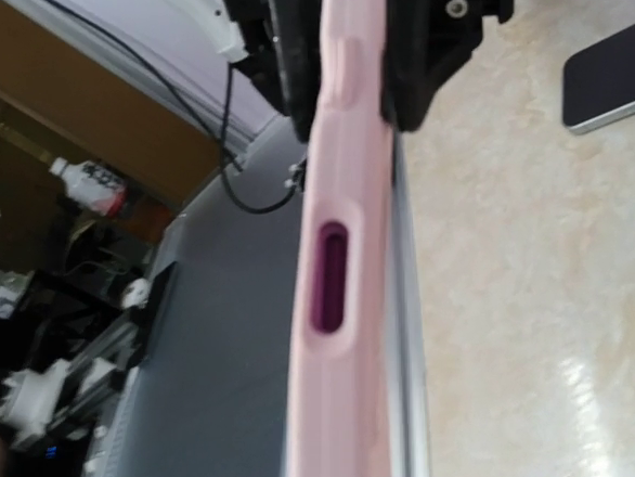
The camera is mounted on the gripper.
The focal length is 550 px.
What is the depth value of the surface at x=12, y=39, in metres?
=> Approximately 1.373 metres.
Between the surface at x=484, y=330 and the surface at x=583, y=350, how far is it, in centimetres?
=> They're about 6.6 centimetres apart.
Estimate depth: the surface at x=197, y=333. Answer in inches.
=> Approximately 24.7 inches.
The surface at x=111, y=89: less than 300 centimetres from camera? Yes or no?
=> Yes
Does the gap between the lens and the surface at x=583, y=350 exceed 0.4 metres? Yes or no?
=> No
